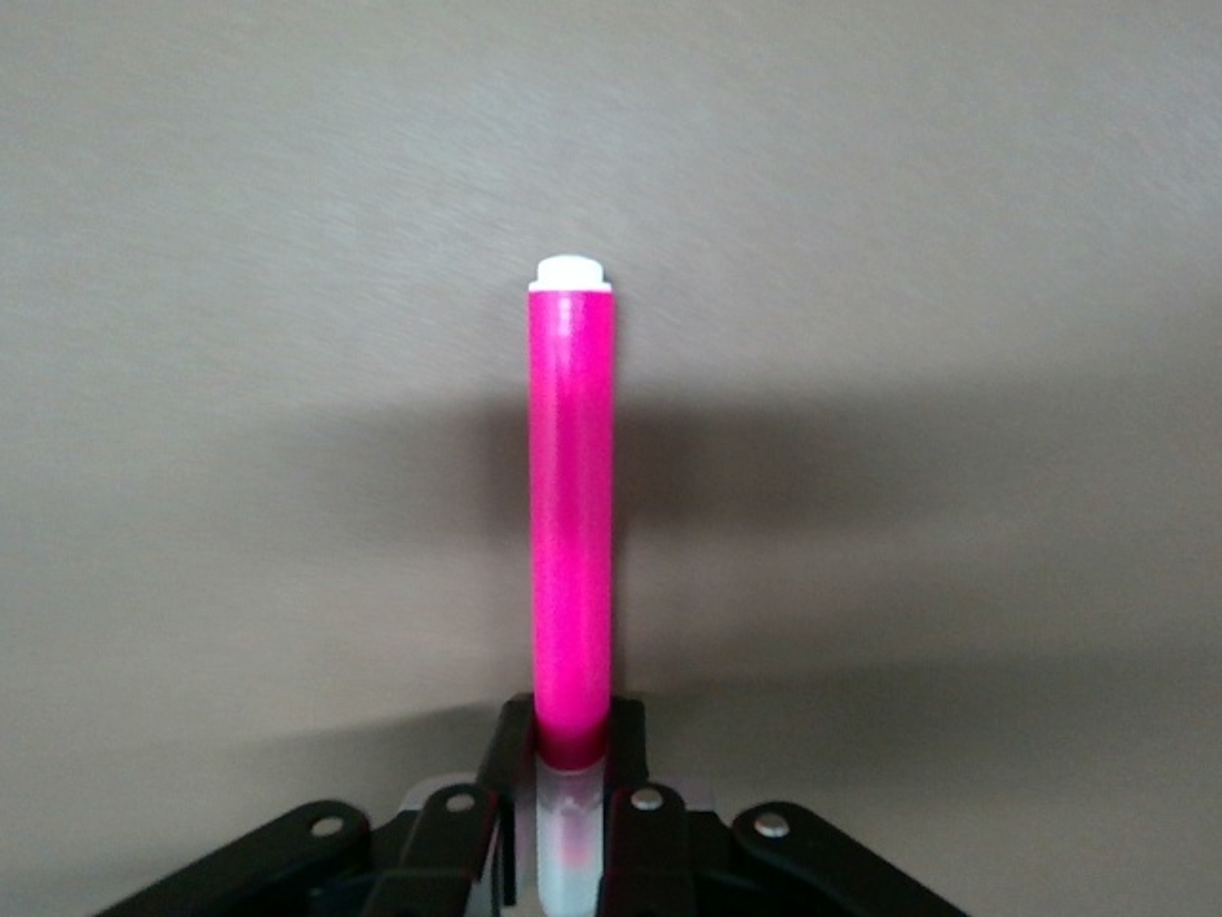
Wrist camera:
**Check the length of the pink marker at (x=569, y=306). I need it in centimeters.**
Roughly 9.7 cm at its longest.

**From this photo, how wide is the pink marker at (x=569, y=306)? I need it in centimeters.**
About 1.4 cm across.

**Tell me the distance between the camera and the pink marker at (x=569, y=306). I need it in centimeters.**
It's 12.4 cm away.

